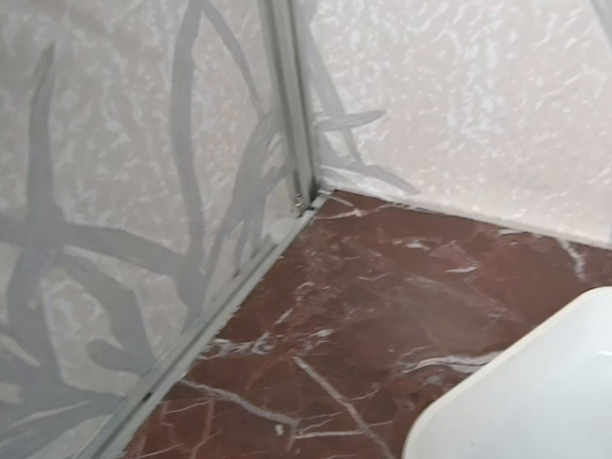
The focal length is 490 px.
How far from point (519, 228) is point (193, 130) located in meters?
0.344

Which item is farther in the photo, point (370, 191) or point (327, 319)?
point (370, 191)

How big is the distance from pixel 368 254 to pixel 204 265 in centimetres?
16.7

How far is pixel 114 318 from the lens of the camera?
473mm

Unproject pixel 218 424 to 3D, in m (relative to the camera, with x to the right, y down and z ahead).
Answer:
(-0.059, 0.137, 0.401)

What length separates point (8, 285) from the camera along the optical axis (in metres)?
0.395

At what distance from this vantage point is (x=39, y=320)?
1.371 ft

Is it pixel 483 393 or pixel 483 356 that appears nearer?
pixel 483 393

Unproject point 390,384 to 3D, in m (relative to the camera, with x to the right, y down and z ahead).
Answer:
(0.070, 0.118, 0.396)

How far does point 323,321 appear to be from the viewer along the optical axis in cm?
46.1

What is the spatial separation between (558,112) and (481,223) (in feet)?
0.464

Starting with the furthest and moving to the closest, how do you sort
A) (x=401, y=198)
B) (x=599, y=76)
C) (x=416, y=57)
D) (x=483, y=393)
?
1. (x=401, y=198)
2. (x=416, y=57)
3. (x=599, y=76)
4. (x=483, y=393)

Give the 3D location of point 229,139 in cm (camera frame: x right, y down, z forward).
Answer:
(-6.9, -8.5, 55.0)

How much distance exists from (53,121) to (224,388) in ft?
0.702

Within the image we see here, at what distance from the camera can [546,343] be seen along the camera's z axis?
13.40 inches

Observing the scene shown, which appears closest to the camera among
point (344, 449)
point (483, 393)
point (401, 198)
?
point (483, 393)

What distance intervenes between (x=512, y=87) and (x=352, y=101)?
0.610ft

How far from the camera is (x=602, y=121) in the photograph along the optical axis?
445mm

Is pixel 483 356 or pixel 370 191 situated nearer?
pixel 483 356

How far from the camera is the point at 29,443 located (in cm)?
42.8

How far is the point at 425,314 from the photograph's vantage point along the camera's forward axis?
448 mm

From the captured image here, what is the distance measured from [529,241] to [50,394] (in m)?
0.439

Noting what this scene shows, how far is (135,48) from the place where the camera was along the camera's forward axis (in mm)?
441
